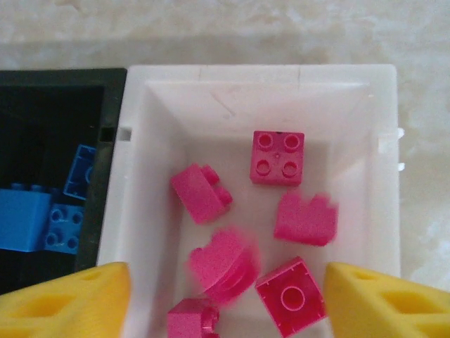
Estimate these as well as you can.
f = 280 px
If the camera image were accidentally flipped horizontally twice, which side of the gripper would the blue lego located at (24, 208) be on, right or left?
left
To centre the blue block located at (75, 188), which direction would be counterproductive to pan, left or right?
right
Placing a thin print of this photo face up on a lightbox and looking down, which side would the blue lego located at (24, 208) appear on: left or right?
left
